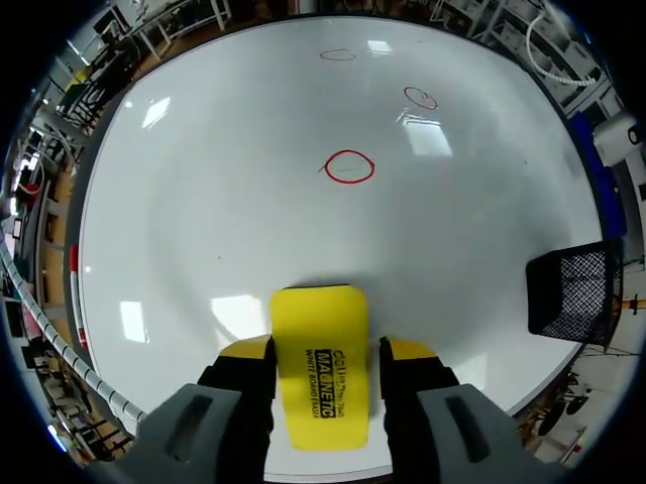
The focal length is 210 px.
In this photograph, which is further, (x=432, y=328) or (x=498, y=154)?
(x=498, y=154)

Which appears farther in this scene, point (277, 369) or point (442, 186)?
point (442, 186)

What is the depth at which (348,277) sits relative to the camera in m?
0.13

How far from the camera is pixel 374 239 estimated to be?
13.4 centimetres

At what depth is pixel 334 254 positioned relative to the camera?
0.13m

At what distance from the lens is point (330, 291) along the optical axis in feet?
0.33

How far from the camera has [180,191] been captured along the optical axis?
14.0 centimetres

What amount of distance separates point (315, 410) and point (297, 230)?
0.11 meters

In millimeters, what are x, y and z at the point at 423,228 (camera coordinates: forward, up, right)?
(135, 13, 65)

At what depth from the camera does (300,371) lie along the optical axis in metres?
0.09

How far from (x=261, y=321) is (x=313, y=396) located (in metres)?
0.06

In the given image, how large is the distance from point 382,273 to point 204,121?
20.5 cm

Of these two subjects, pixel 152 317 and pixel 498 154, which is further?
pixel 498 154

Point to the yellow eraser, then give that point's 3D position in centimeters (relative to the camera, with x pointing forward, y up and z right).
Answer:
(320, 388), at (8.9, -7.0, -0.4)

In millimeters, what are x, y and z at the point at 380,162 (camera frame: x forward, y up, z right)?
(143, 61, 37)

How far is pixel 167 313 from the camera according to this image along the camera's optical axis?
12.6 cm

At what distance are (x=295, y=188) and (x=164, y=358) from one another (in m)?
0.18

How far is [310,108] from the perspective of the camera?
151 mm
